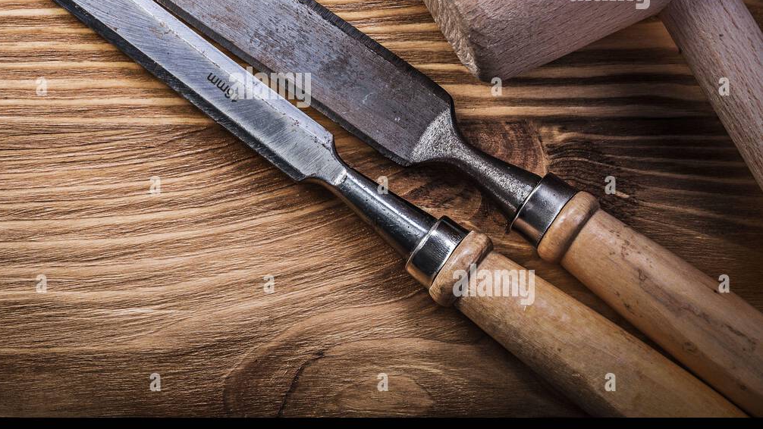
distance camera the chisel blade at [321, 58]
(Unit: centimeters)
Approximately 30.0 centimeters

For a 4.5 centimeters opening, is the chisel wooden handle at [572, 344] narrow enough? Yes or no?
Yes

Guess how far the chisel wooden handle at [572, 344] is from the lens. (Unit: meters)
Approximately 0.263 meters

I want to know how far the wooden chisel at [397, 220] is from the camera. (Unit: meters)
Approximately 0.282 meters

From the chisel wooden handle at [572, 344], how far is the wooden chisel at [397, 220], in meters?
Approximately 0.069 meters

